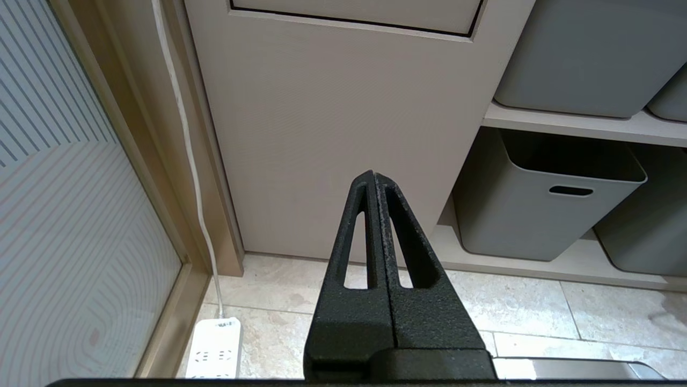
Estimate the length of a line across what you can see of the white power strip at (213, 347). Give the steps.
Physical size ~ 9.8 cm
Edges: (191, 347), (240, 348)
Apparent size = sqrt((240 - 191)**2 + (348 - 347)**2) = 49 px
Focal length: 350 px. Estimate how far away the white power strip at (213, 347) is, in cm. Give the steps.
Distance = focal length * physical size / apparent size = 350 * 9.8 / 49 = 70.0 cm
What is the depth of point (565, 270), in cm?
84.3
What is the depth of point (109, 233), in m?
0.49
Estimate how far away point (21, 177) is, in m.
0.35
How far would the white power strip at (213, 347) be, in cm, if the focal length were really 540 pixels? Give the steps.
Distance = focal length * physical size / apparent size = 540 * 9.8 / 49 = 108.0 cm
